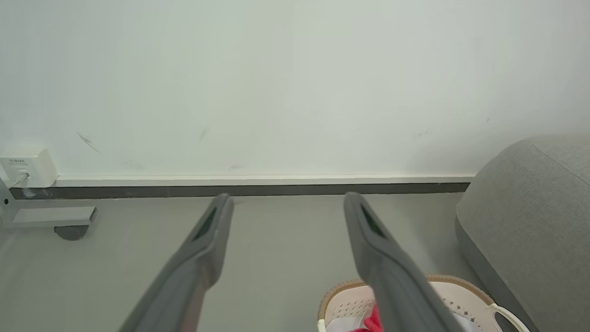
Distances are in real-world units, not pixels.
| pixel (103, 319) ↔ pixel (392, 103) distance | 783 mm |
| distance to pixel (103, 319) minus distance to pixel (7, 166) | -107 mm |
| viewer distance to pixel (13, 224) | 542 mm |
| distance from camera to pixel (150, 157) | 686 mm |
